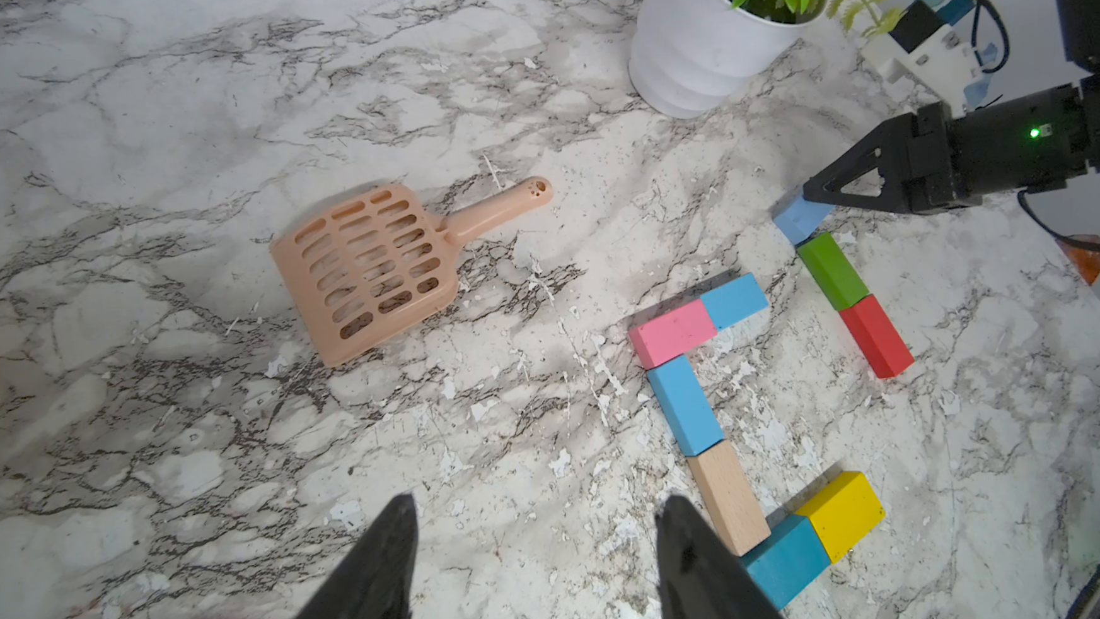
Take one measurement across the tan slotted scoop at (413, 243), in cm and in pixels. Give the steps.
Actual size ≈ 18.4 cm
Edge pixels: (297, 307), (536, 177)
Size in pixels = √((536 - 297)² + (307 - 177)²) = 272 px
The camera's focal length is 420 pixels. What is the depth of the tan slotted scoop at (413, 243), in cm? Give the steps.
Distance = focal length · actual size / size in pixels = 420 · 18.4 / 272 = 28.4 cm
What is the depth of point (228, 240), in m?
0.268
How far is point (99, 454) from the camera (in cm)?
21.9
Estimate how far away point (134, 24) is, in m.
0.301
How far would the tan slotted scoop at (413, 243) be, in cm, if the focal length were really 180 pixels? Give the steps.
Distance = focal length · actual size / size in pixels = 180 · 18.4 / 272 = 12.2 cm
